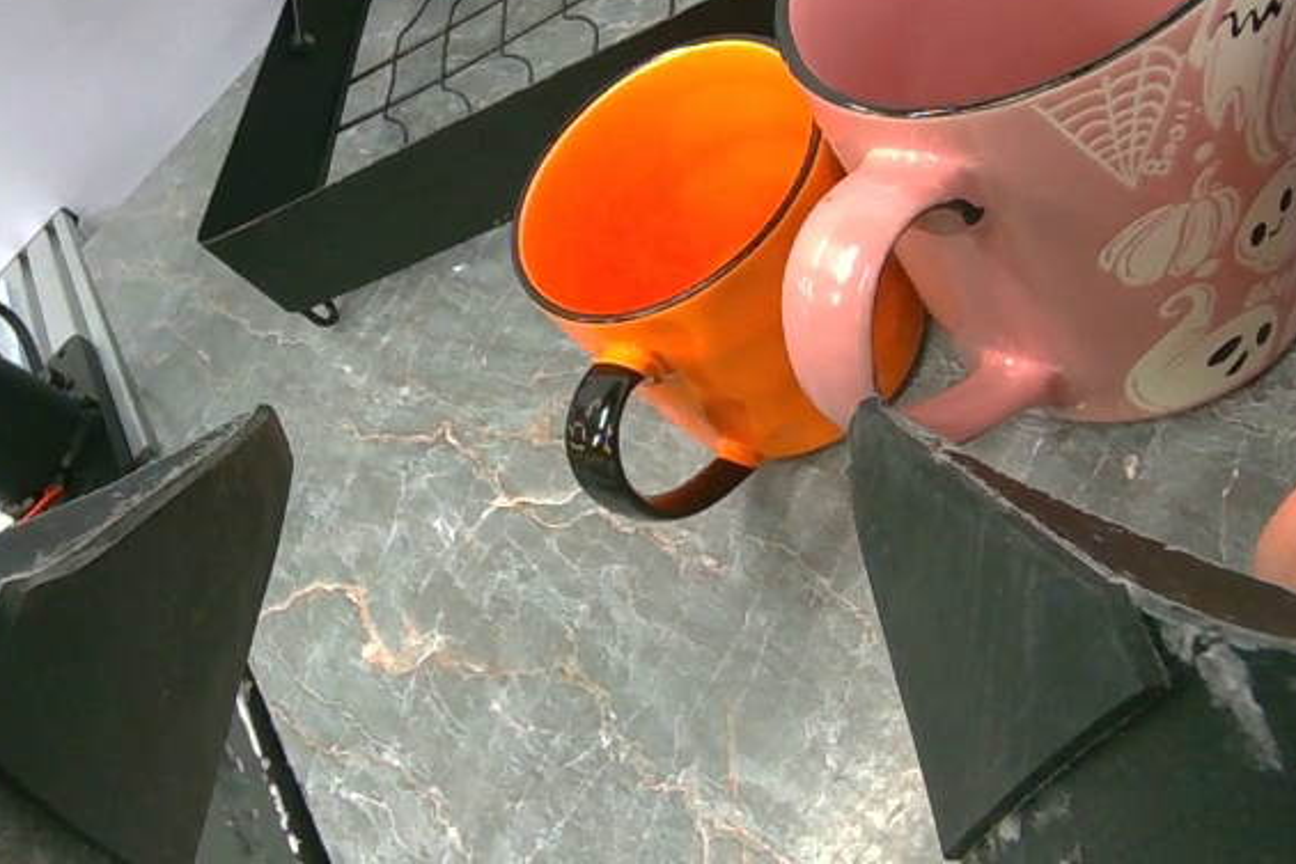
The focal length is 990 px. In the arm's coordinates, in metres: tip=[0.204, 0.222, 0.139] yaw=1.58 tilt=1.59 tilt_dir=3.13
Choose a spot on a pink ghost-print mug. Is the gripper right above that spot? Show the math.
Pink ghost-print mug: pixel (1042, 33)
Spot straight below the gripper: (864, 695)
Gap right in the picture ≈ 0.090 m
Gap up in the picture ≈ 0.111 m
Picture right, in the arm's axes = (cos(yaw), sin(yaw)) = (cos(1.58), sin(1.58)) = (-0.009, 1.000)
Picture up, in the arm's axes = (-sin(yaw), cos(yaw)) = (-1.000, -0.009)
Move = gap right × picture right + gap up × picture up = 0.090 × (-0.009, 1.000) + 0.111 × (-1.000, -0.009) = (-0.112, 0.089) m
Goal = tip + move = (0.204, 0.222) + (-0.112, 0.089) = (0.092, 0.311) m
Length of the move = √((-0.112)² + 0.089²) = 0.143 m
Lined up (within 0.02 m)? 0.143 ≥ 0.02, so no
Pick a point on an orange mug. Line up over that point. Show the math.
Orange mug: pixel (684, 175)
Spot straight below the gripper: (864, 695)
Gap right in the picture ≈ -0.006 m
Gap up in the picture ≈ 0.129 m
Picture right, in the arm's axes = (cos(yaw), sin(yaw)) = (cos(1.58), sin(1.58)) = (-0.009, 1.000)
Picture up, in the arm's axes = (-sin(yaw), cos(yaw)) = (-1.000, -0.009)
Move = gap right × picture right + gap up × picture up = -0.006 × (-0.009, 1.000) + 0.129 × (-1.000, -0.009) = (-0.129, -0.007) m
Goal = tip + move = (0.204, 0.222) + (-0.129, -0.007) = (0.075, 0.215) m
Length of the move = √((-0.129)² + (-0.007)²) = 0.129 m
Lined up before the move (within 0.02 m)? 0.129 ≥ 0.02, so no
